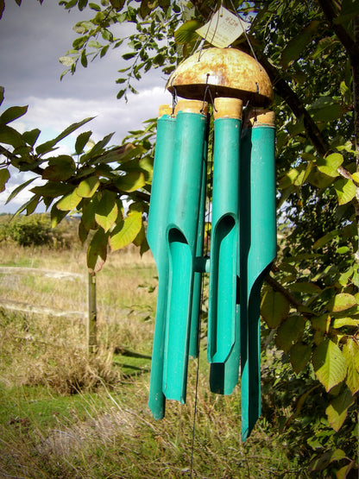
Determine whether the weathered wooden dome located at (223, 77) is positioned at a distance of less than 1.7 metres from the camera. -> Yes.
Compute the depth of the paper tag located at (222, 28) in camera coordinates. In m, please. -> Around 0.857 metres.
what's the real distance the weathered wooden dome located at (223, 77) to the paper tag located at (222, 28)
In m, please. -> Around 0.085 metres.
